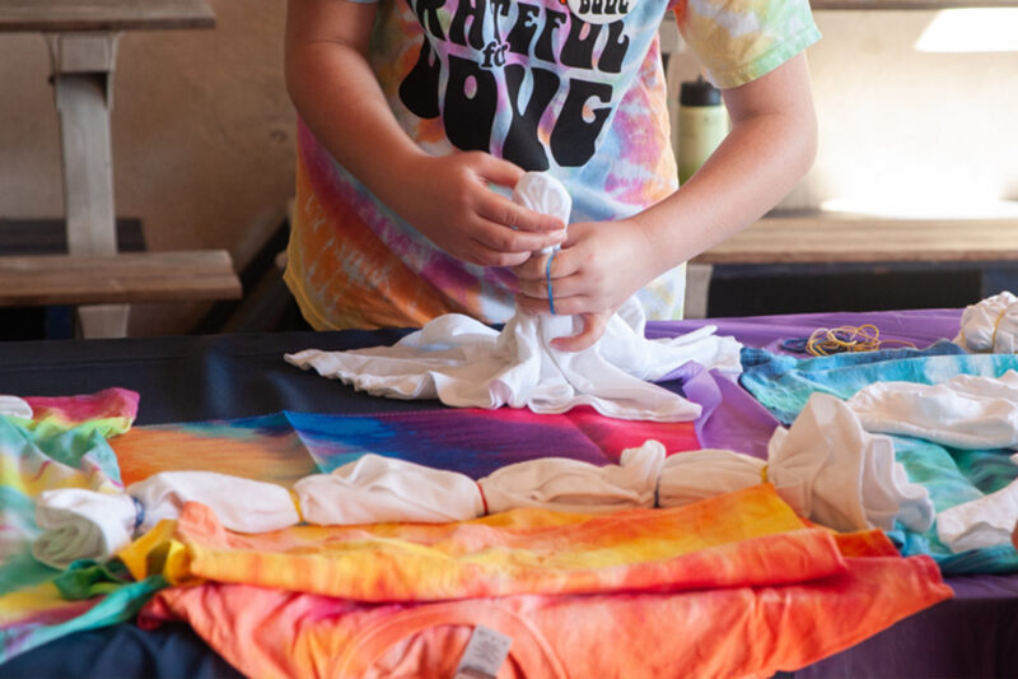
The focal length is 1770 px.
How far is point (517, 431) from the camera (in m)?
1.360
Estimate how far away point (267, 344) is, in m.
1.577
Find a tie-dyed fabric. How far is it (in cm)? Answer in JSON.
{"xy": [388, 437], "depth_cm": 135.1}
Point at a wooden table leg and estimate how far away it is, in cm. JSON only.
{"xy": [89, 157], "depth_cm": 249.4}
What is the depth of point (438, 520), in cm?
118.7
